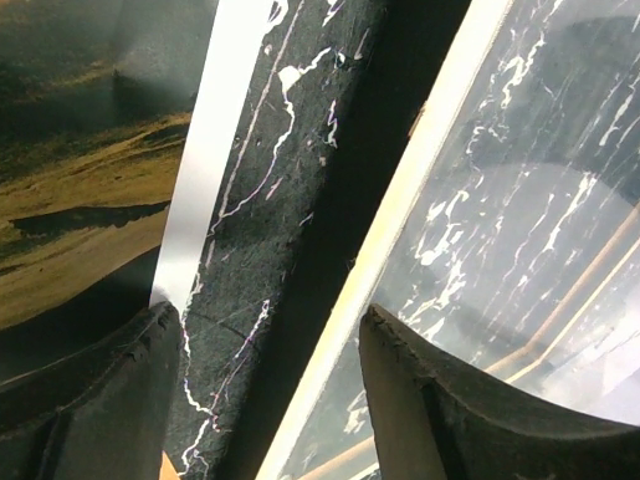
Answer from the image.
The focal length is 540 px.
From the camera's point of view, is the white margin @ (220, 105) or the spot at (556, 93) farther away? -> spot at (556, 93)
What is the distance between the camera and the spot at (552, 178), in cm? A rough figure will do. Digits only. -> 27
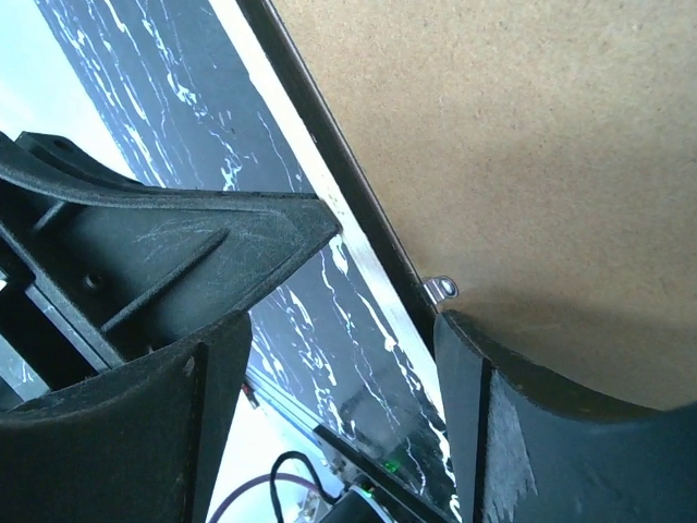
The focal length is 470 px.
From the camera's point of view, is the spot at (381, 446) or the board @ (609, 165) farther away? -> spot at (381, 446)
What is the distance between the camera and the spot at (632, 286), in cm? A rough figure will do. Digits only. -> 10
